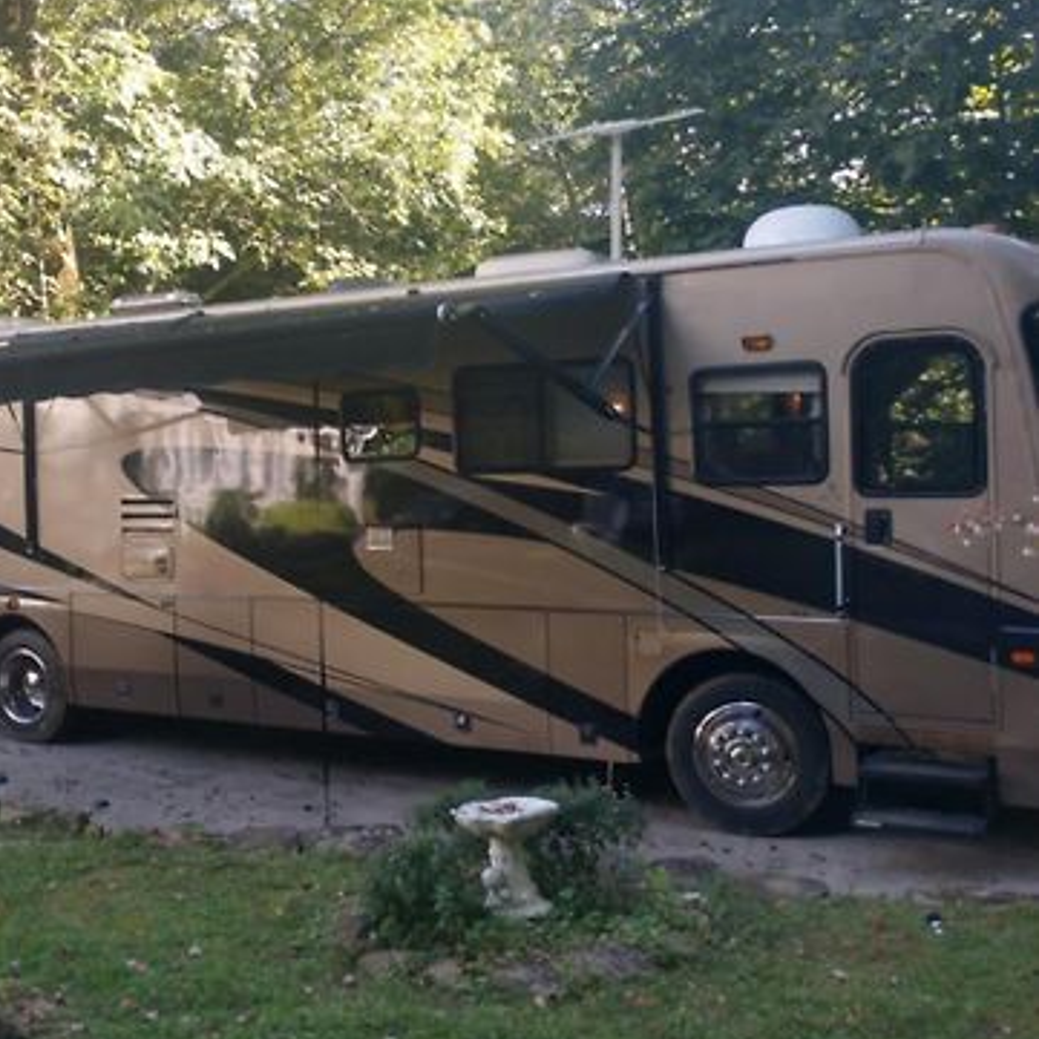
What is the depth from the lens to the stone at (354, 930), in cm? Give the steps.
Opposite edges: (348, 908), (354, 955)
True span parallel to the image plane ≈ 17.4 cm
Span in the image = √((354 − 348)² + (955 − 908)²) = 47 px
Focal length ≈ 1670 px
Depth = focal length × true span / span in the image = 1670 × 17.4 / 47 = 618.3 cm
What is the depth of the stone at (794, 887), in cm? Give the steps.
Opposite edges: (759, 884), (829, 888)
True span parallel to the image plane ≈ 29.4 cm
Span in the image = √((829 − 759)² + (888 − 884)²) = 70 px
Depth = focal length × true span / span in the image = 1670 × 29.4 / 70 = 701.4 cm
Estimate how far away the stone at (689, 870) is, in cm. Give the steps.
Opposite edges: (656, 866), (717, 869)
True span parallel to the image plane ≈ 26.0 cm
Span in the image = √((717 − 656)² + (869 − 866)²) = 61 px
Depth = focal length × true span / span in the image = 1670 × 26.0 / 61 = 711.8 cm
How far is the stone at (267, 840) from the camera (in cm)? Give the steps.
Opposite edges: (227, 836), (307, 841)
True span parallel to the image plane ≈ 39.8 cm
Span in the image = √((307 − 227)² + (841 − 836)²) = 80 px
Depth = focal length × true span / span in the image = 1670 × 39.8 / 80 = 830.8 cm
